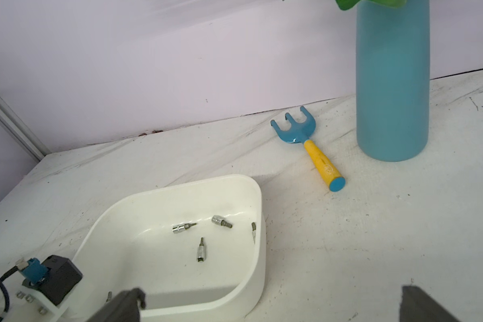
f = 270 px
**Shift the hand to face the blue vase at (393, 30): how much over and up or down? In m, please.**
Right 0.134 metres, then up 0.064 metres

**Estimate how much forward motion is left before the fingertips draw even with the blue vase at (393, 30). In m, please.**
0.252 metres

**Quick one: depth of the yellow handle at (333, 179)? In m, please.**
0.373 metres

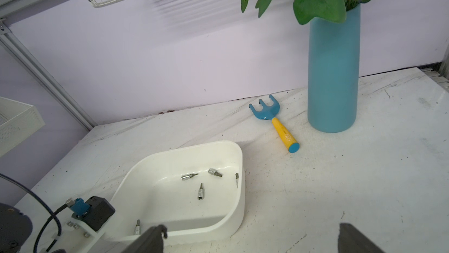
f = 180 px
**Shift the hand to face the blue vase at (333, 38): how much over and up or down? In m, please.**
Right 0.129 metres, then up 0.080 metres

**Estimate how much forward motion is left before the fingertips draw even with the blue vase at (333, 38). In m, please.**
0.249 metres

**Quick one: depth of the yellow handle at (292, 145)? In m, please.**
0.369 metres

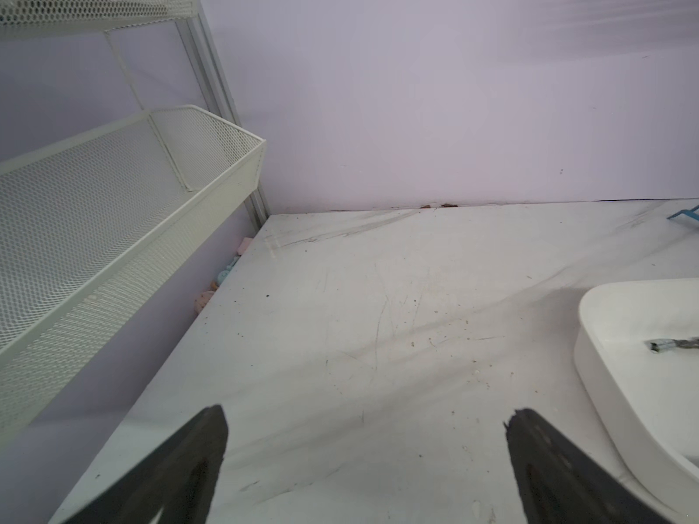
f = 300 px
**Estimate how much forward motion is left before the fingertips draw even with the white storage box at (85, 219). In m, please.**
0.206 metres

